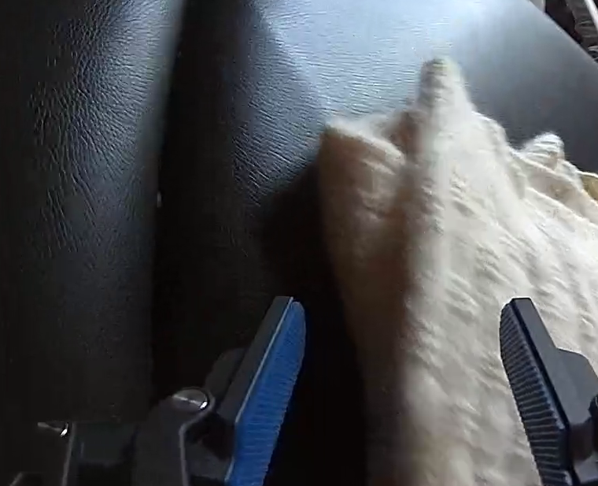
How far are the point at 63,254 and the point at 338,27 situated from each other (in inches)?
6.85

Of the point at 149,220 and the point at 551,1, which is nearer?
the point at 149,220

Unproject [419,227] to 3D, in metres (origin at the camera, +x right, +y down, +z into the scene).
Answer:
(0.039, -0.005, 0.153)

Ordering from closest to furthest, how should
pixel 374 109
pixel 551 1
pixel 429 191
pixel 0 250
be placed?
pixel 0 250 → pixel 429 191 → pixel 374 109 → pixel 551 1

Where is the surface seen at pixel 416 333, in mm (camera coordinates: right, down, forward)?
(34, 27, 139)

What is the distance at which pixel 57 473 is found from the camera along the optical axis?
73 mm

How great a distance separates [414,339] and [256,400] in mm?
61

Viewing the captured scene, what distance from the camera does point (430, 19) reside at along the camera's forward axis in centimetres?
28.6

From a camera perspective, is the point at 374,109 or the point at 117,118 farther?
the point at 374,109

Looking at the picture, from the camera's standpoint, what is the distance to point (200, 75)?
0.177 metres

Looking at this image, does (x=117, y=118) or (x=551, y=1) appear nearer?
(x=117, y=118)

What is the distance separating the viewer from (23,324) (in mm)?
119

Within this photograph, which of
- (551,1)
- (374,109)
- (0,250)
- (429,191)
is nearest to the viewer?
(0,250)

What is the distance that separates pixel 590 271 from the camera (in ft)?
0.733

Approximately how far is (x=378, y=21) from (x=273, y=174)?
0.433 ft

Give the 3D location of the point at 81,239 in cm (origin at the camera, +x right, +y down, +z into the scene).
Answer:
(-6.6, 0.1, 13.6)

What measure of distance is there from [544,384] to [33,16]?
0.188m

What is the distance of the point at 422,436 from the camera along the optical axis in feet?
0.420

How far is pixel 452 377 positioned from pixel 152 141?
0.406ft

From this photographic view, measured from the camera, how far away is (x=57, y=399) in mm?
118

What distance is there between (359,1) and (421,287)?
0.181 meters

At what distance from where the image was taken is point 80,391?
0.123 meters

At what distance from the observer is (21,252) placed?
0.408 ft
